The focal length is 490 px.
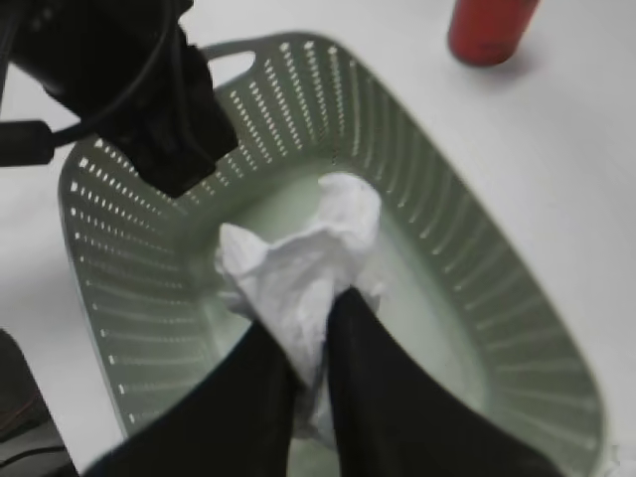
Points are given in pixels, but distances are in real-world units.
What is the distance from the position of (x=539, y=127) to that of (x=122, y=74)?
11.37 inches

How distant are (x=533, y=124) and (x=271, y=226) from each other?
8.05 inches

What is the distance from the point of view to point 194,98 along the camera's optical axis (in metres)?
0.224

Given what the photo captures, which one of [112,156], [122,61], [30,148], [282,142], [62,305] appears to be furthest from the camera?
[62,305]

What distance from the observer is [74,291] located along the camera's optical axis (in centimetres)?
34.4

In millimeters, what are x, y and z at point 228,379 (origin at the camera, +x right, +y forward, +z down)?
(-15, 78, 25)

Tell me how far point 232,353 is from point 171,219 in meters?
0.216

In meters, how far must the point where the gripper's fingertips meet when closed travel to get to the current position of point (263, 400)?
0.050

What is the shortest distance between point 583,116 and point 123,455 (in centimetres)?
38.0

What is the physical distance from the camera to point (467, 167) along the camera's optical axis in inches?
13.73

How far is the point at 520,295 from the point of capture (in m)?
0.196

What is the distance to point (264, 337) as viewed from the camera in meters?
0.091

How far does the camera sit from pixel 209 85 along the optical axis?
229 mm

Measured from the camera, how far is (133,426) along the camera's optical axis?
0.622 ft

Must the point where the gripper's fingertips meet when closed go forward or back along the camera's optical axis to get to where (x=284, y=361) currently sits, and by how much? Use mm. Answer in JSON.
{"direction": "back", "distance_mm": 35}

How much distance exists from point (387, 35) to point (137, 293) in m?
0.281

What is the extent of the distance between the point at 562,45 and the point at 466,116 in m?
0.098

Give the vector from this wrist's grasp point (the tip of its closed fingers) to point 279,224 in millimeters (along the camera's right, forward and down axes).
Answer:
(-25, 193, -23)

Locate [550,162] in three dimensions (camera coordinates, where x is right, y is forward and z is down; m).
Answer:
(0.161, 0.345, -0.041)

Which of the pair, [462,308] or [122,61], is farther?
[462,308]

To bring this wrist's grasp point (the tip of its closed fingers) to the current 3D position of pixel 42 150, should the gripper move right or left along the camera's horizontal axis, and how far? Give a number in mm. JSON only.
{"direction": "left", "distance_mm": 88}

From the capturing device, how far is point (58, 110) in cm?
39.8

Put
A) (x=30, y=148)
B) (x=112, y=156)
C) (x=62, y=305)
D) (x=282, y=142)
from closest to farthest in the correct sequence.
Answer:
(x=30, y=148) < (x=112, y=156) < (x=282, y=142) < (x=62, y=305)

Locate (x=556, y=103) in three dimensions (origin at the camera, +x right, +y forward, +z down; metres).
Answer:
(0.173, 0.361, -0.086)

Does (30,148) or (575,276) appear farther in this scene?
(575,276)

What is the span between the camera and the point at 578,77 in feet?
1.205

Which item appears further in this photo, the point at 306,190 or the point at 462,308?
the point at 306,190
